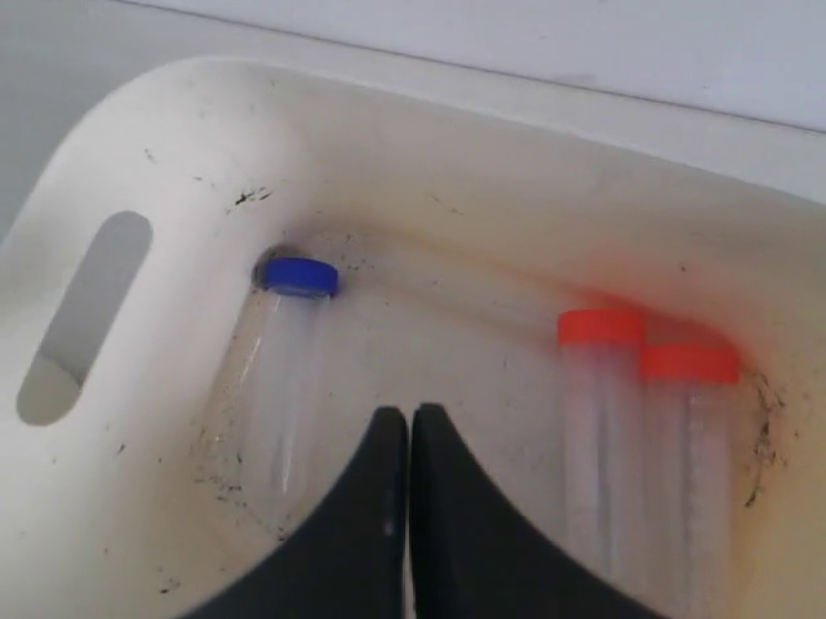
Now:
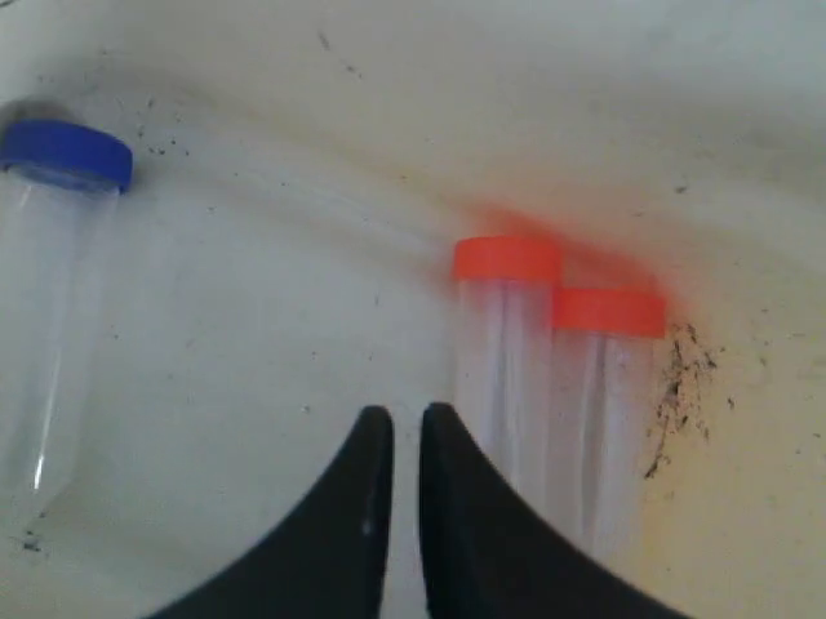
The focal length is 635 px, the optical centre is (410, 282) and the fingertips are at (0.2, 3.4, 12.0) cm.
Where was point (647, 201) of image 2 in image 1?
[673, 276]
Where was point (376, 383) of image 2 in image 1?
[505, 426]
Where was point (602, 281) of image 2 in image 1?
[680, 339]
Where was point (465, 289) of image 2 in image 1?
[566, 351]
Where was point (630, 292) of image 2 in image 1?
[701, 346]
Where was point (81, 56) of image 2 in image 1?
[306, 215]
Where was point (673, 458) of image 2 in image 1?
[765, 488]
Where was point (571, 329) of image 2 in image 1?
[656, 378]
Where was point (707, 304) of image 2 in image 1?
[767, 355]
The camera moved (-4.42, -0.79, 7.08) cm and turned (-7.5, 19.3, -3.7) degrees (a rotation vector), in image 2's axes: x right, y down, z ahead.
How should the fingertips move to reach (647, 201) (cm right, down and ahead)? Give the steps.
In image 1: (673, 276)
Lens distortion: small
Corrected for the turn = (673, 276) rotated by (7.5, -19.3, 3.7) degrees = (449, 204)
Disparity in x = 449 - 647 = -198 px
Pixels from centre = 449 - 410 = 39 px
Depth = (focal length × move right - pixels from centre × move ahead) / disparity = (635 × (-4.42) - 39 × 7.08) / (-198) = (-2806.7 - 276.12) / (-198) = -3082.82 / (-198) = 15.6 cm
Right of the camera = (x - centre x) × depth / focal length = (647 - 410) × 15.6 / 635 = 5.8 cm
Down from the camera = (y - centre y) × depth / focal length = (201 - 282) × 15.6 / 635 = -2.0 cm
Offset = (right, down, depth) - fingertips = (5.8, -2.0, 15.6) - (0.2, 3.4, 12.0) = (5.6, -5.4, 3.6) cm
Would closing now pinch that exact spot? no
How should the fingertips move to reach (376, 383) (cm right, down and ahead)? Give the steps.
In image 1: (505, 426)
Lens distortion: small
Corrected for the turn = (505, 426) rotated by (7.5, -19.3, 3.7) degrees = (282, 340)
Disparity in x = 282 - 376 = -94 px
Pixels from centre = 282 - 410 = -128 px
Depth = (focal length × move right - pixels from centre × move ahead) / disparity = (635 × (-4.42) - (-128) × 7.08) / (-94) = (-2806.7 - (-906.24)) / (-94) = -1900.46 / (-94) = 20.2 cm
Right of the camera = (x - centre x) × depth / focal length = (376 - 410) × 20.2 / 635 = -1.1 cm
Down from the camera = (y - centre y) × depth / focal length = (383 - 282) × 20.2 / 635 = 3.2 cm
Offset = (right, down, depth) - fingertips = (-1.1, 3.2, 20.2) - (0.2, 3.4, 12.0) = (-1.3, -0.2, 8.2) cm
Would closing now pinch that exact spot? no
